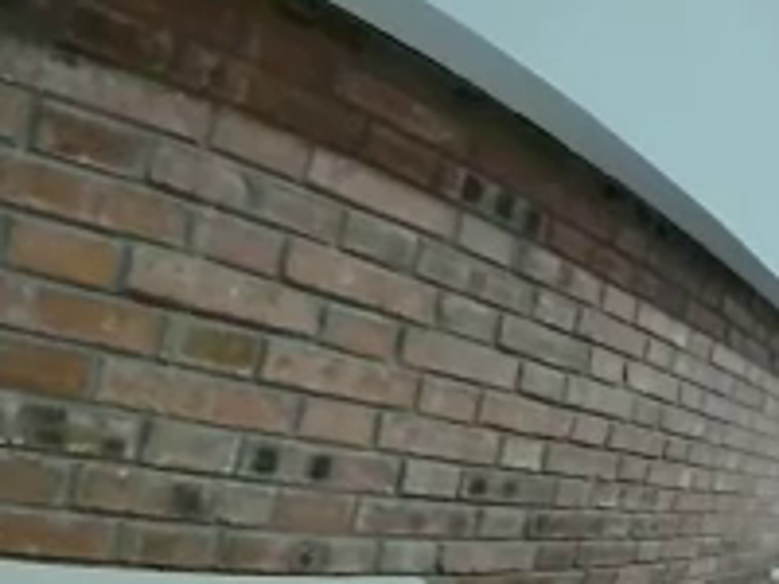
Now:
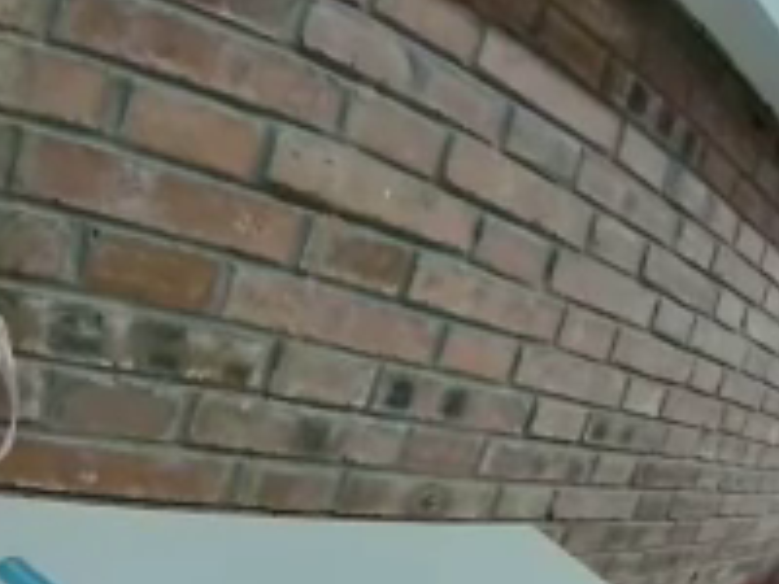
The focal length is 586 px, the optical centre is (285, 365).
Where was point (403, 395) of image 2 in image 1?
[268, 461]
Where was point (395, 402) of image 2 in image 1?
[261, 468]
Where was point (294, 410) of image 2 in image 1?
[166, 477]
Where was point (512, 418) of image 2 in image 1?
[381, 479]
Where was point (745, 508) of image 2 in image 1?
[669, 552]
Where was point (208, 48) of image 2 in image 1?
[72, 188]
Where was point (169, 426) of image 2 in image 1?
[57, 492]
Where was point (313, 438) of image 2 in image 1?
[187, 501]
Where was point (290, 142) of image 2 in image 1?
[144, 256]
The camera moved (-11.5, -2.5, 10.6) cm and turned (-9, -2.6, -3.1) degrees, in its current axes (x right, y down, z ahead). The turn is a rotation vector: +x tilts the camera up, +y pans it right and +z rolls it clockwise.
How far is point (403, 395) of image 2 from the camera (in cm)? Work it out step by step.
In image 1: (268, 461)
Lens distortion: small
Without the rotation = (268, 461) rotated by (9, 2.6, 3.1) degrees = (292, 368)
Parallax in x = 292 - 403 = -111 px
Pixels from centre = 292 - 285 = 7 px
Depth = (focal length * move right - pixels from centre * move ahead) / parallax = (586 * (-11.5) - 7 * 10.6) / (-111) = (-6739 - 74.2) / (-111) = -6813.2 / (-111) = 61.4 cm
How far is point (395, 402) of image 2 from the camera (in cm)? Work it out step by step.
In image 1: (261, 468)
Lens distortion: small
Without the rotation = (261, 468) rotated by (9, 2.6, 3.1) degrees = (285, 374)
Parallax in x = 285 - 395 = -110 px
Pixels from centre = 285 - 285 = 0 px
Depth = (focal length * move right - pixels from centre * move ahead) / parallax = (586 * (-11.5) - 0 * 10.6) / (-110) = (-6739 - 0) / (-110) = -6739 / (-110) = 61.3 cm
